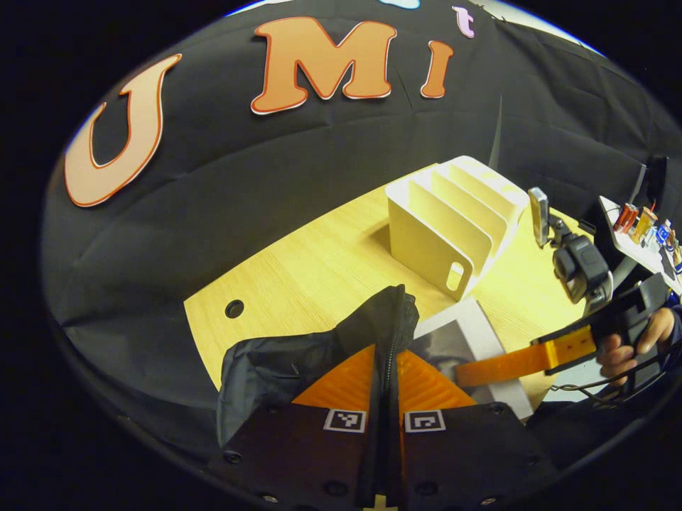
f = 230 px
Query: which one is more distant the shelf located at (450, 213) or the point at (435, 126)
Result: the point at (435, 126)
Query: Camera distance of the point at (253, 138), in cm?
Result: 40.3 centimetres
Query: What's the distance from my viewpoint to the point at (493, 231), in cm?
Result: 43.4 centimetres
Query: Checking: how far is the point at (253, 279) from my camera right now, in cm?
Result: 57.2 centimetres
Query: What's the distance between the shelf located at (450, 213) and the point at (279, 246), in cm?
Result: 47.0 centimetres
